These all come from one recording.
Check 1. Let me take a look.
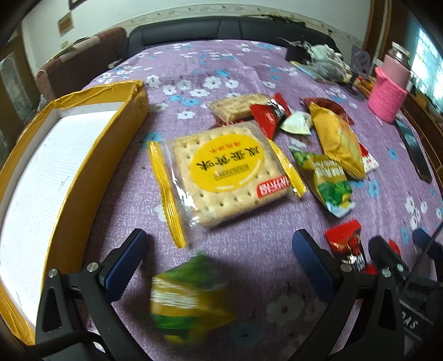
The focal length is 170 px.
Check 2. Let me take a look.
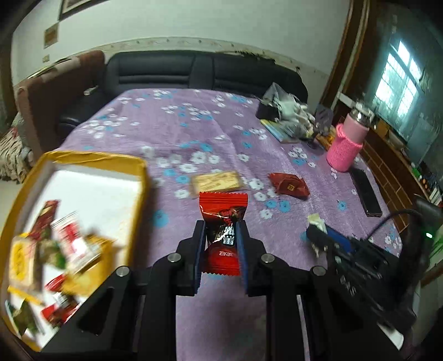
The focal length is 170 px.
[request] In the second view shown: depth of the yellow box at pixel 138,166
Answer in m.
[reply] 0.215 m
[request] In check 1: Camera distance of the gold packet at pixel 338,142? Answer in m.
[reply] 0.120 m
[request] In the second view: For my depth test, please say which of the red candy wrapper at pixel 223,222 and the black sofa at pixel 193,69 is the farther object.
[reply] the black sofa
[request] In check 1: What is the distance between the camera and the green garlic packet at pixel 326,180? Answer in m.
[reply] 0.105 m
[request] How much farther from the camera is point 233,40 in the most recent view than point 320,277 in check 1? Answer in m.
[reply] 1.047 m
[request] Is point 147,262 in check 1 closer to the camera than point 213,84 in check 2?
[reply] yes
